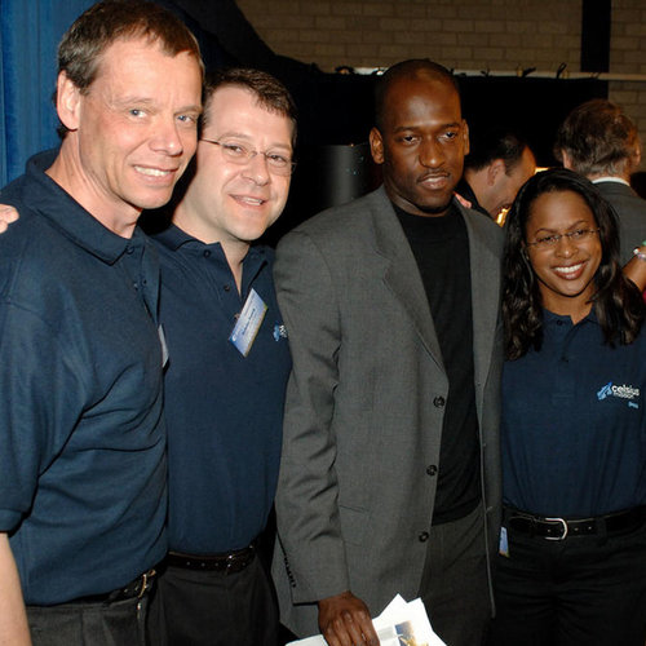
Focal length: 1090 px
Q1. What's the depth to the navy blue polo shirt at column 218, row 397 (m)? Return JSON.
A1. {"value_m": 1.57}

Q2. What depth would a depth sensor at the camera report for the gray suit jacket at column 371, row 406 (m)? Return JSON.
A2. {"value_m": 1.66}

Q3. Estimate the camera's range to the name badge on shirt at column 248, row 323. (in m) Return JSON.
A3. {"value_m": 1.62}

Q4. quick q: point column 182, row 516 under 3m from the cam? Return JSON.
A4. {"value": true}

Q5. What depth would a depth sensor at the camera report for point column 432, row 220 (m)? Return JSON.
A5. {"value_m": 1.79}

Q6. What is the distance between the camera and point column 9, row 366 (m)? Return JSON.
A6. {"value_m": 1.22}

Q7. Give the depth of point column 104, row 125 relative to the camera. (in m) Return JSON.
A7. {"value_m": 1.37}

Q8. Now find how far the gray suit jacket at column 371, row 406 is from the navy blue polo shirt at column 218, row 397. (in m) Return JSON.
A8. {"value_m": 0.24}

